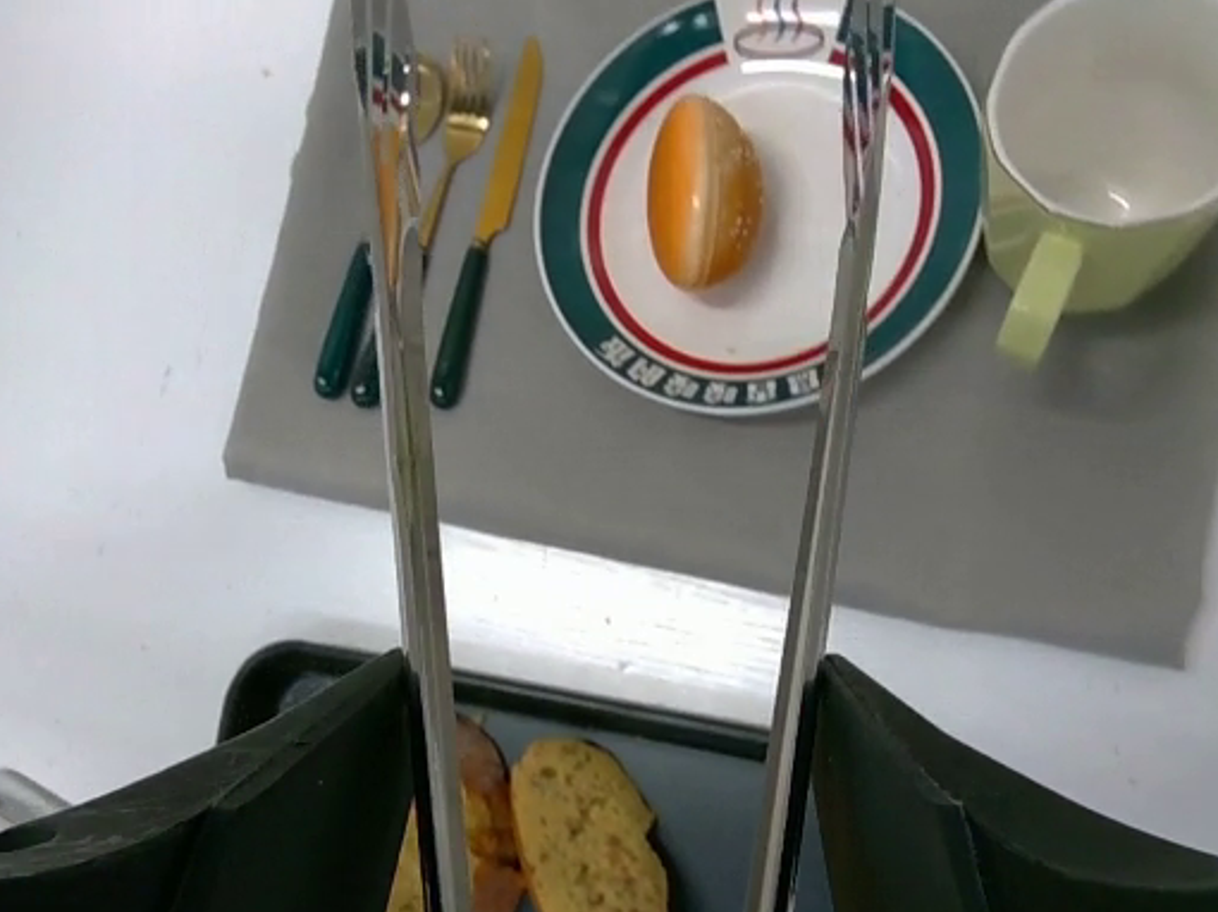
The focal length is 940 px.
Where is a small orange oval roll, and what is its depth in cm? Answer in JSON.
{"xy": [705, 168], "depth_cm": 38.1}
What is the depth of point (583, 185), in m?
0.444
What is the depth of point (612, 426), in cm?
43.5
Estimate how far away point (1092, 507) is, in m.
0.371
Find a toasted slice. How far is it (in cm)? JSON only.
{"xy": [593, 870], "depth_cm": 38.4}
